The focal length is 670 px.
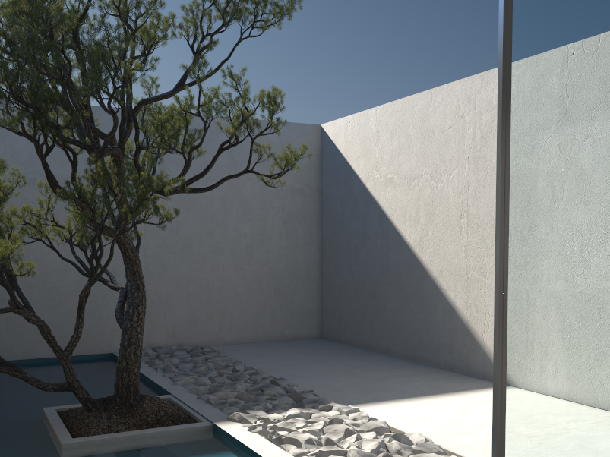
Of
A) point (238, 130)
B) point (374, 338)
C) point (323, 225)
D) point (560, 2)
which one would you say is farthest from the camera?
point (323, 225)

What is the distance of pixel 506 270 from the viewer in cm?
237

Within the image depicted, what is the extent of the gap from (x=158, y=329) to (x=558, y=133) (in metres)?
6.03

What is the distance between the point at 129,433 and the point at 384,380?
2.51 meters

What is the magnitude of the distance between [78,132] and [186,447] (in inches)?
87.0

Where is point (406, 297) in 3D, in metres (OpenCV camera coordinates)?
(1.07, 0.73, 7.10)

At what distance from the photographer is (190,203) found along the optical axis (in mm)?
7942

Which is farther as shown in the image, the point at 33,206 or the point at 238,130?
the point at 33,206

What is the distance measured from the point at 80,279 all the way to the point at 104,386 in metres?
1.80

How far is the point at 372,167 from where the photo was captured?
304 inches

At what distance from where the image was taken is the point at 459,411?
16.0 ft

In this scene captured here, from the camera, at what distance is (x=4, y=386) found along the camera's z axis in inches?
232

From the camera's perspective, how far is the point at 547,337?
248 centimetres

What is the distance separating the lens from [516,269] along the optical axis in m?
2.41

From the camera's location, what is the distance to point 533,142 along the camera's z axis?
245 centimetres

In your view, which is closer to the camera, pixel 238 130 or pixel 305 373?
pixel 238 130

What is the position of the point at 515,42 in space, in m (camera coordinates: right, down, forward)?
(0.73, -0.64, 2.42)

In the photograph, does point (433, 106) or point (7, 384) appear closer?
point (7, 384)

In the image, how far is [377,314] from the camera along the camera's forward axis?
7569 millimetres

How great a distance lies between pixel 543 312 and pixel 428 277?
14.2 ft

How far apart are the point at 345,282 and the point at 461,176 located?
2.35 m

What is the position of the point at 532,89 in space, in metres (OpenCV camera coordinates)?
(0.80, -0.49, 2.45)

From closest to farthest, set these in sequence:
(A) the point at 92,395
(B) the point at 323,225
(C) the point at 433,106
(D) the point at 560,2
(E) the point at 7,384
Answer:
(D) the point at 560,2
(A) the point at 92,395
(E) the point at 7,384
(C) the point at 433,106
(B) the point at 323,225
